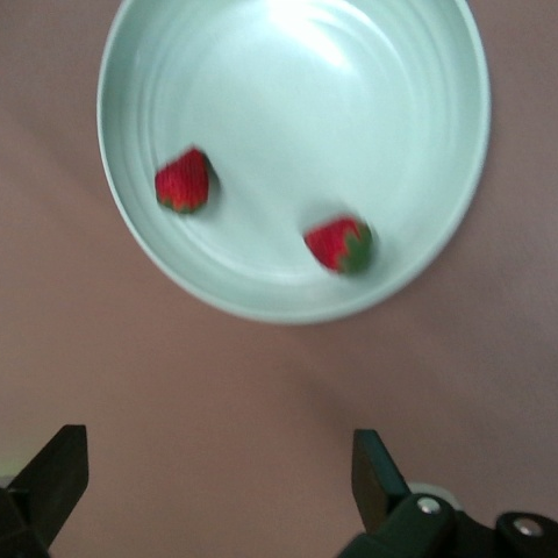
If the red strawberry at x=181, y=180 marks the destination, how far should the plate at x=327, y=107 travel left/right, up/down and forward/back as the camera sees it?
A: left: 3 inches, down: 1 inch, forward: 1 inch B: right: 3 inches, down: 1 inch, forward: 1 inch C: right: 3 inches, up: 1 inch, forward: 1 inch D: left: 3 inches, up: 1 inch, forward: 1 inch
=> A: left: 3 inches, down: 1 inch, forward: 1 inch
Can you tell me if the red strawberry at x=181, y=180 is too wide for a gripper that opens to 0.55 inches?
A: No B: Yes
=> B: Yes
